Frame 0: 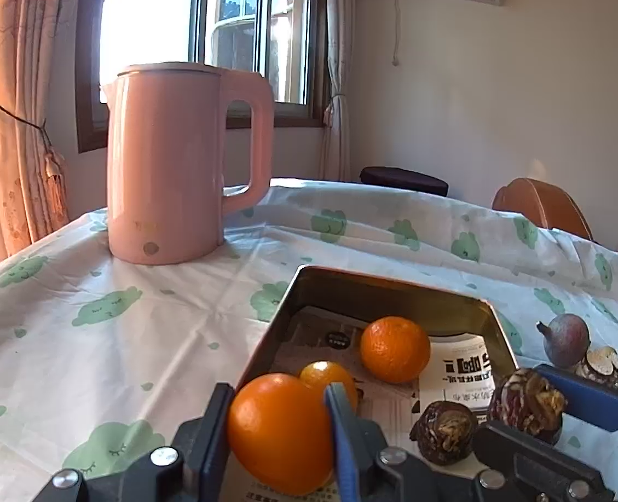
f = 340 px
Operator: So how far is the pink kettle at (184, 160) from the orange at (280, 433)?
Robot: around 11.9 in
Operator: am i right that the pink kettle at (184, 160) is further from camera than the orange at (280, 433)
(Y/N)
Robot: Y
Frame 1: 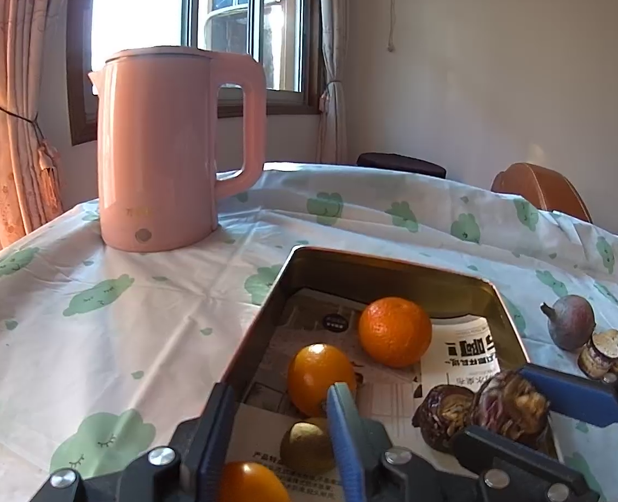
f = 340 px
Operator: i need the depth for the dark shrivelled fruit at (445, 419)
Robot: around 5.4 in
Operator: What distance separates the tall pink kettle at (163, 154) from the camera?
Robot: around 11.9 in
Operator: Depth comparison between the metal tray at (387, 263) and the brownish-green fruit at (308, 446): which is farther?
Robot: the metal tray
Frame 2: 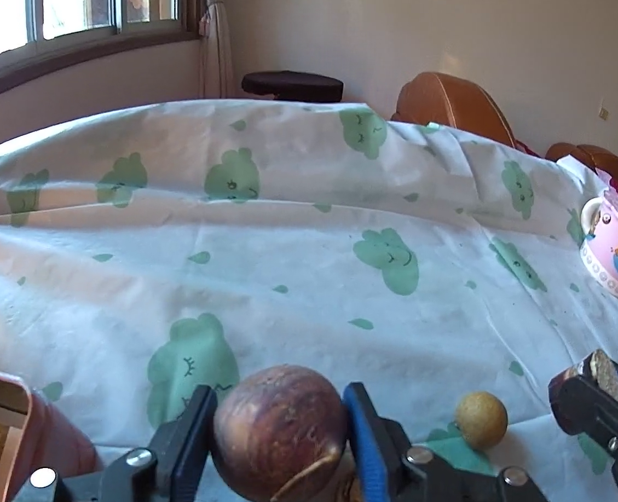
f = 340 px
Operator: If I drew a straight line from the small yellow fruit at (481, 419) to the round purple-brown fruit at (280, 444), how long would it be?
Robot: around 3.7 in
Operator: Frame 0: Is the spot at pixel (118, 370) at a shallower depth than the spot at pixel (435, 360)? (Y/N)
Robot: Y
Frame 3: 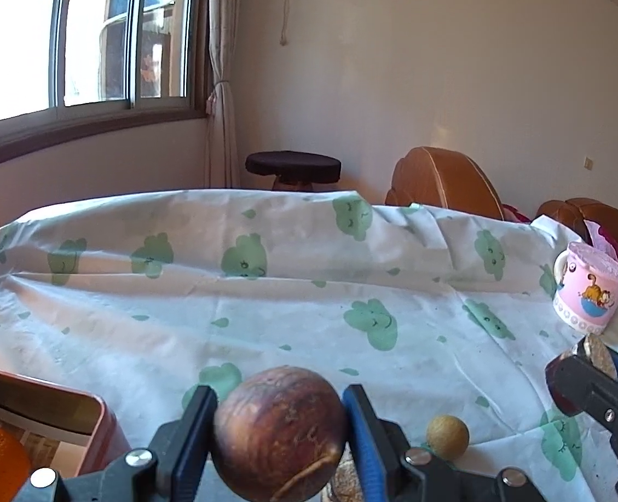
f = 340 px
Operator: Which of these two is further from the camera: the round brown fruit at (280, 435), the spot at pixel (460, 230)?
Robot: the spot at pixel (460, 230)
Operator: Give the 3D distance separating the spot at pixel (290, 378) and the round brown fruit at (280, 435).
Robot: around 0.8 in
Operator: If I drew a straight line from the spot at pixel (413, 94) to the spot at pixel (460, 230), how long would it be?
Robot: around 84.5 in
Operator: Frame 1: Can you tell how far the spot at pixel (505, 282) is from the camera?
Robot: around 12.5 in
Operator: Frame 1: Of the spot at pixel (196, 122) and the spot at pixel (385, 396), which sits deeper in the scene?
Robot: the spot at pixel (196, 122)
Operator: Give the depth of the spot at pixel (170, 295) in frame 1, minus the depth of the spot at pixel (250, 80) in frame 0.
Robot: -3.4 in
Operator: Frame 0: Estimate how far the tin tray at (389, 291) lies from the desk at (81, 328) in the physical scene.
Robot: around 9.6 in
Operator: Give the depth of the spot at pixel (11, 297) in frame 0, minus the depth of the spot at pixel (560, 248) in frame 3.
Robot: -7.4 in
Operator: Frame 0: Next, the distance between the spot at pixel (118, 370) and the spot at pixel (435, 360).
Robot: around 8.8 in
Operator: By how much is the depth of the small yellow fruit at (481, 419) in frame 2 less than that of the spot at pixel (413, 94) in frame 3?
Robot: 79.1 in
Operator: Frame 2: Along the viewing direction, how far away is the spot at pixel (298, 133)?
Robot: around 10.8 in
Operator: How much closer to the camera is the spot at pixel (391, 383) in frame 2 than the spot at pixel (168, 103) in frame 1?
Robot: 5.5 in
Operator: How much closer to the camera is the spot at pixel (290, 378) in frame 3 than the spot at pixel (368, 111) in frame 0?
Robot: 91.9 in
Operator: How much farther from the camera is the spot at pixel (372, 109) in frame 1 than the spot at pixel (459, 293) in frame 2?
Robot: 86.2 in
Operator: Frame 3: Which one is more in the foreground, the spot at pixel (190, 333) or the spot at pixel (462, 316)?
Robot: the spot at pixel (190, 333)
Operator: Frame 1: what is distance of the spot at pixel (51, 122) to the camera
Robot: around 27.3 in
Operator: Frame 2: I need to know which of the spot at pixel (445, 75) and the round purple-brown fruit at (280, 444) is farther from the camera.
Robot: the spot at pixel (445, 75)
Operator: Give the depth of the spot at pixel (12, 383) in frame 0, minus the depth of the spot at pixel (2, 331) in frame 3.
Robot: -1.7 in
